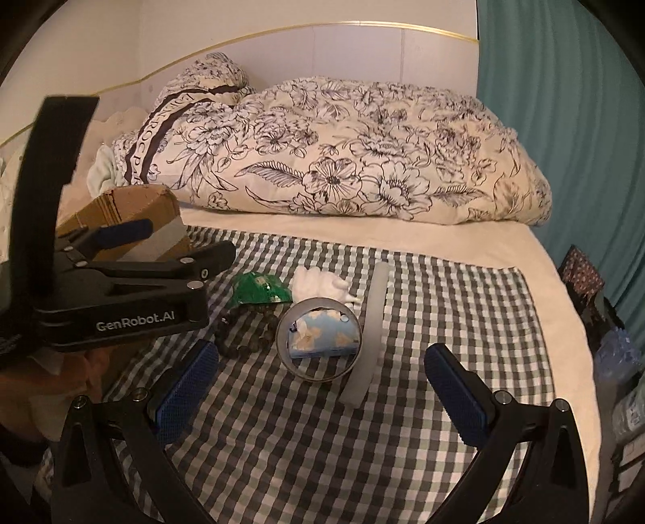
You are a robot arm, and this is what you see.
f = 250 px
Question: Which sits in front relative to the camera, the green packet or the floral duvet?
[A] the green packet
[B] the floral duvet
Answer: [A] the green packet

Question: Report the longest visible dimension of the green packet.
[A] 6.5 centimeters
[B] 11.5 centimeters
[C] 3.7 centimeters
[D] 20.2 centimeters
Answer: [A] 6.5 centimeters

